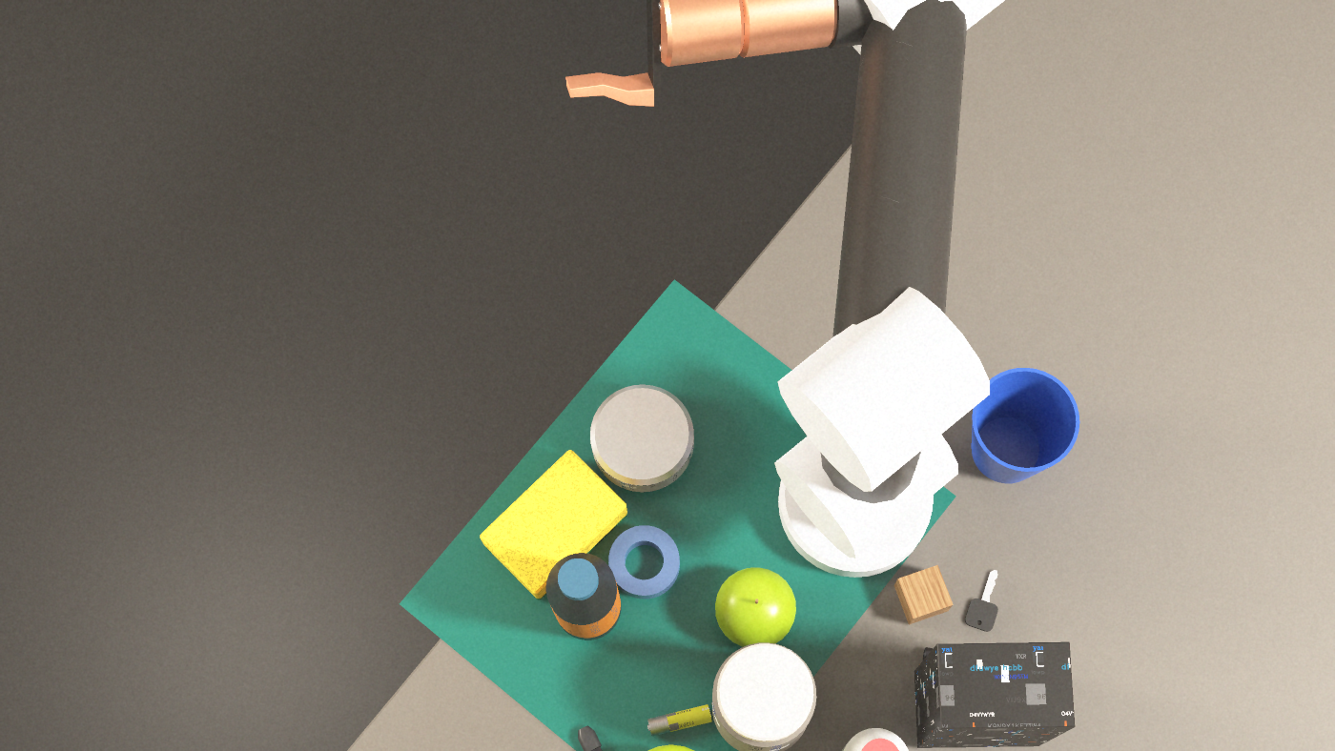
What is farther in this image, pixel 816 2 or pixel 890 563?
pixel 890 563

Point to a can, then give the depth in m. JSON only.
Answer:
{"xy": [642, 437], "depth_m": 1.664}

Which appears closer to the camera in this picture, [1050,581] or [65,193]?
[1050,581]

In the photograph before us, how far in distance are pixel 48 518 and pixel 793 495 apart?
4.282ft

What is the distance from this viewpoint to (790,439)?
5.570 ft

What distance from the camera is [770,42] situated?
4.689 ft

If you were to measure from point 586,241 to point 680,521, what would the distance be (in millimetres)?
999

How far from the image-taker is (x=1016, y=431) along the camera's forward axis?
1.693 m

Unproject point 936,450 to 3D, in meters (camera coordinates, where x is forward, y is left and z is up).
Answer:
(1.517, -0.200, -0.056)

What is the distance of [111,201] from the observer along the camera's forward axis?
8.708 feet

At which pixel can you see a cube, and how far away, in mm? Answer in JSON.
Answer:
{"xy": [923, 595], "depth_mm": 1629}

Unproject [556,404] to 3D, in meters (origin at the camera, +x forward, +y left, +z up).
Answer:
(2.573, 0.140, -0.037)

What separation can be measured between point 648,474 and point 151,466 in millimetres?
1105

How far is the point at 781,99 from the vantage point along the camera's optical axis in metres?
2.676

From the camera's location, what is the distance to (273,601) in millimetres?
2514

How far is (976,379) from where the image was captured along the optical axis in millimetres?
1319

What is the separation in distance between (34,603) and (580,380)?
2.389 feet

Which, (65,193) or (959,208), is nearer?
(959,208)

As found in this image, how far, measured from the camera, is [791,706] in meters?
1.527
